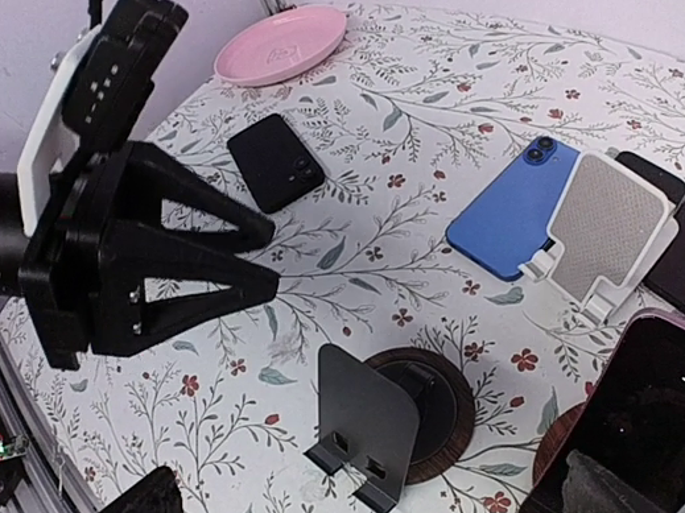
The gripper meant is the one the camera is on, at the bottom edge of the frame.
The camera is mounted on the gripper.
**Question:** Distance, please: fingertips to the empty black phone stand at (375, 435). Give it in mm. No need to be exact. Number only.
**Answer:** 144

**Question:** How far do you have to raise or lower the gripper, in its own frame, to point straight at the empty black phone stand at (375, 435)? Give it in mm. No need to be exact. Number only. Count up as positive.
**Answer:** -96

